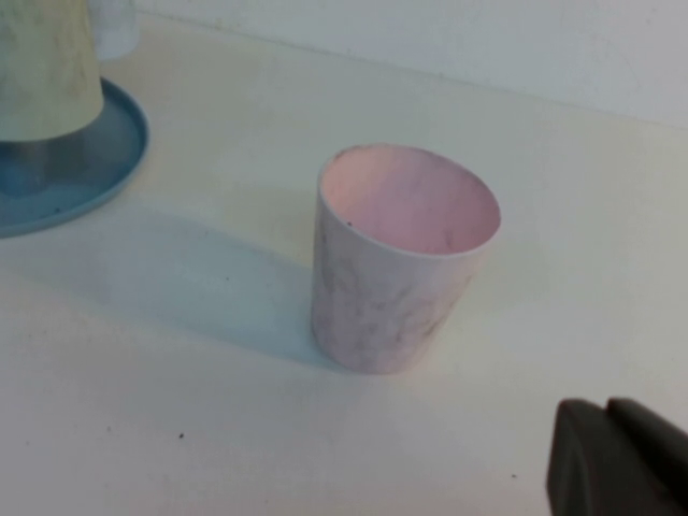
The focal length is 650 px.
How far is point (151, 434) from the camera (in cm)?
24.8
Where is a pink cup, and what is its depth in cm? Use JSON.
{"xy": [406, 223], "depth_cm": 28.5}
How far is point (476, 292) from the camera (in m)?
0.328
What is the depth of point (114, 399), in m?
0.255
